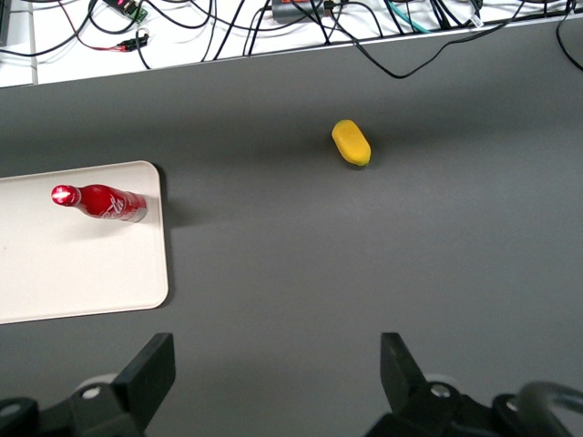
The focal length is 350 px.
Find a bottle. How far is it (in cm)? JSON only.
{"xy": [96, 200], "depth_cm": 50.5}
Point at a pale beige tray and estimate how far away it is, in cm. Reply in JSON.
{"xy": [69, 263], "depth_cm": 64.0}
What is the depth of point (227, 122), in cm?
64.6
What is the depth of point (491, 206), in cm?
61.3
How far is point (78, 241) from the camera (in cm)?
64.3
